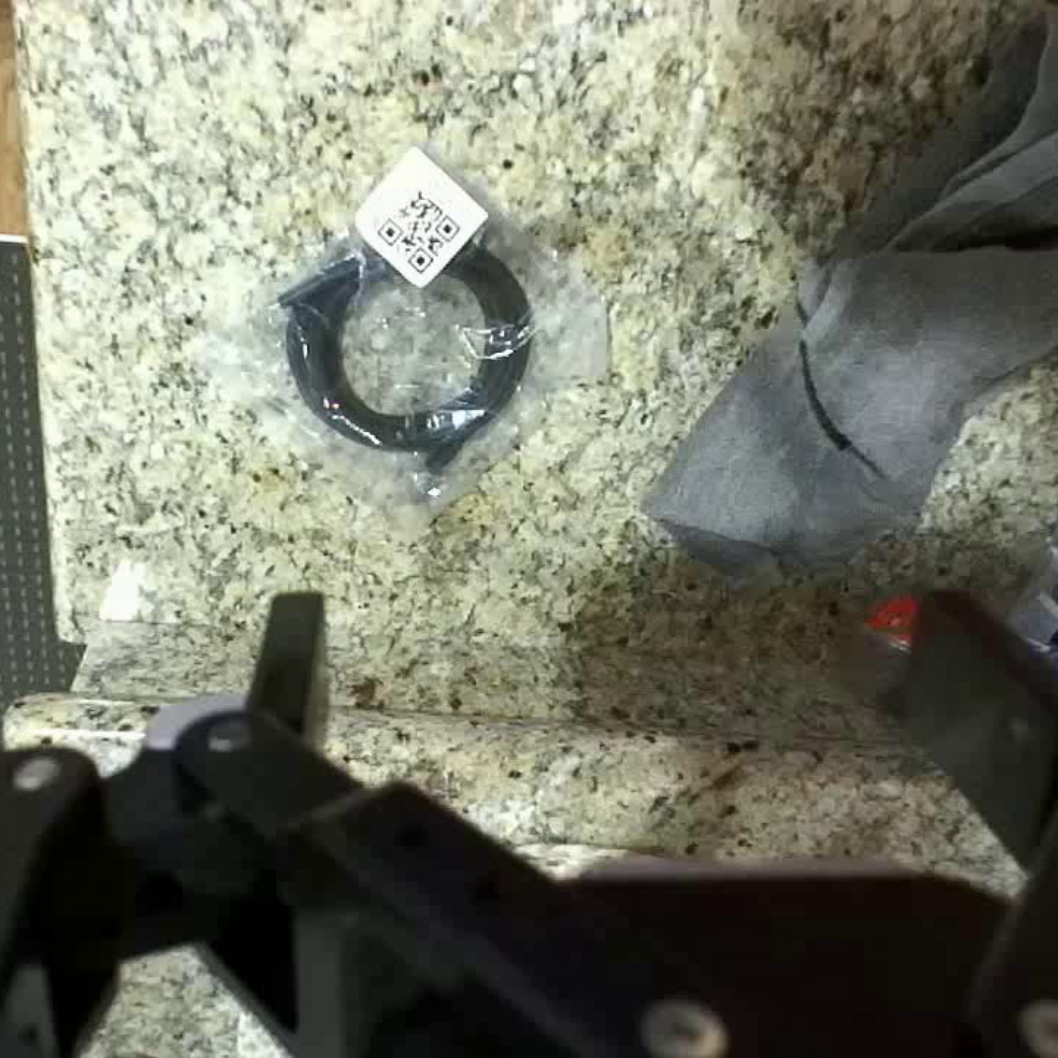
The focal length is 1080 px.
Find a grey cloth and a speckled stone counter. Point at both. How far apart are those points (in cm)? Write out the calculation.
Grey cloth: at (888, 353), depth ≈ 53.3 cm
Speckled stone counter: at (169, 131), depth ≈ 54.2 cm
Offset in the image plane ≈ 37.5 cm
Depth offset = 54.2 − 53.3 = 0.9 cm
Straight-line distance = √(offset in the image plane² + depth offset²) = √(37.5² + 0.9²) = 37.5 cm
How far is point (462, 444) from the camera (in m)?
0.63
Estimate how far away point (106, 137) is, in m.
0.54
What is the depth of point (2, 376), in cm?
151.5
